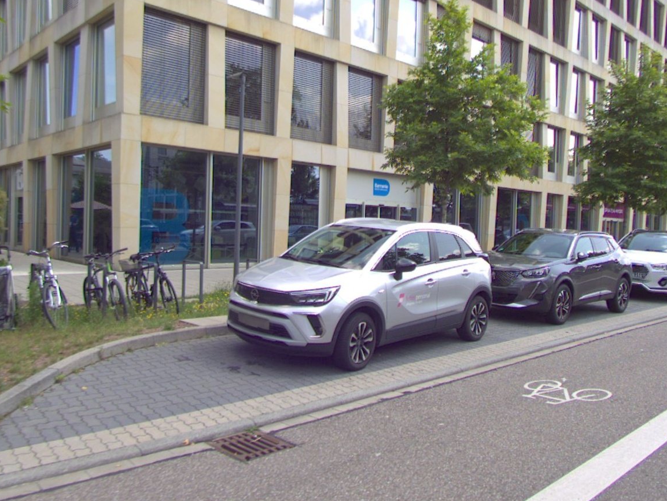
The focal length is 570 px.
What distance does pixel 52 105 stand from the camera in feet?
62.4

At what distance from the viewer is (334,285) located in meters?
6.19

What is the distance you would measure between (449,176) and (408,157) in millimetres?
1361

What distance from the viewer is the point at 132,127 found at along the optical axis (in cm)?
1524

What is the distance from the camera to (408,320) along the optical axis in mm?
6959

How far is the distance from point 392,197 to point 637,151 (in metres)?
10.0

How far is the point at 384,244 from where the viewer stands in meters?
6.83

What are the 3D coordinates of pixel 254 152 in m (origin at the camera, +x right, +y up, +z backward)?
(-2.57, 3.05, -18.27)

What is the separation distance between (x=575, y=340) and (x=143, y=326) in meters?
6.23

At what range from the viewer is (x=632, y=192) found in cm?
2417

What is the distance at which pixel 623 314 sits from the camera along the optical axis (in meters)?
11.3

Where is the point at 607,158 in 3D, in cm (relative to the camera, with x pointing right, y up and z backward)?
(1093, 355, -2400)

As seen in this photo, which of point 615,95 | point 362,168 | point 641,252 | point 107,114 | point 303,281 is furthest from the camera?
point 615,95

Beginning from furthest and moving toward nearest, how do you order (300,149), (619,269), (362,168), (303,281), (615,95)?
1. (615,95)
2. (362,168)
3. (300,149)
4. (619,269)
5. (303,281)

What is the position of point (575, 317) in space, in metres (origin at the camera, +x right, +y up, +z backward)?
(4.29, -1.14, -10.66)

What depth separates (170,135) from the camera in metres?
16.1

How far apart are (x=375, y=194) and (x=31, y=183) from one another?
1337 centimetres

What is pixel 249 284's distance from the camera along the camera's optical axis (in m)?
6.48

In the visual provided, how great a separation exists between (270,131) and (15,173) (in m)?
11.7

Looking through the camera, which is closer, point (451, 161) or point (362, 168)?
point (451, 161)

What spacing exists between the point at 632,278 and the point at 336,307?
841 cm

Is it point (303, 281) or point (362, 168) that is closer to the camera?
point (303, 281)

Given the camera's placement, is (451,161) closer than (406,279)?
No
